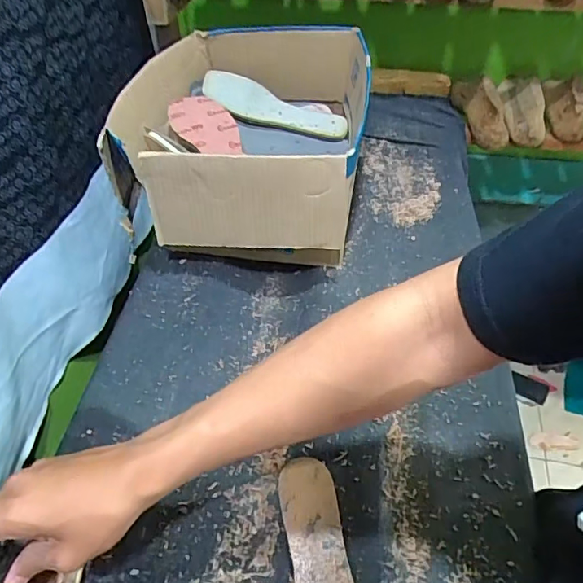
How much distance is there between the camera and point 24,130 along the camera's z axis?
658mm

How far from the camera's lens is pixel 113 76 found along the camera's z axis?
86.7cm

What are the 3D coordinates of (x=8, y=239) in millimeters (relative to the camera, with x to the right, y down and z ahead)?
(-385, -70, 675)

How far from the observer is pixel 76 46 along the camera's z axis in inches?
29.40

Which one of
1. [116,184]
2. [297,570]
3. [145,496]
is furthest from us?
[116,184]

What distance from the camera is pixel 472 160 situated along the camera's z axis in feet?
3.963

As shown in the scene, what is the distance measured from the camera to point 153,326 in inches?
23.50

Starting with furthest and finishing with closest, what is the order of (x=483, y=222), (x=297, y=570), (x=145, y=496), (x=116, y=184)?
(x=483, y=222)
(x=116, y=184)
(x=297, y=570)
(x=145, y=496)

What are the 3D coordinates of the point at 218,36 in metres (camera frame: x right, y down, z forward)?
(-0.111, -0.390, 0.758)

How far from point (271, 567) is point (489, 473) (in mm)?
226

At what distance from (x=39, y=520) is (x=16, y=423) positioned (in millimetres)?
476

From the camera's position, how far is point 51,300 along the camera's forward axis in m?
0.785

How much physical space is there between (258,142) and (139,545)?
1.850 ft

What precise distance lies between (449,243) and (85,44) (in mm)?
635

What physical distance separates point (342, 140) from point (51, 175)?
1.440 ft

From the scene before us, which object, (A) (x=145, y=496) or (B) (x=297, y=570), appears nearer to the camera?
(A) (x=145, y=496)

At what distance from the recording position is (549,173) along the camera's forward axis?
1.247 meters

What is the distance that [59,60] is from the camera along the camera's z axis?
0.715 m

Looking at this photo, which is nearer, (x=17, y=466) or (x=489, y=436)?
(x=489, y=436)

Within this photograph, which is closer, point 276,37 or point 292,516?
point 292,516

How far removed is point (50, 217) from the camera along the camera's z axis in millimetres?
744

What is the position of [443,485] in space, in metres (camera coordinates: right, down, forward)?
(0.147, 0.188, 0.481)

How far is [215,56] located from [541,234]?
664 mm
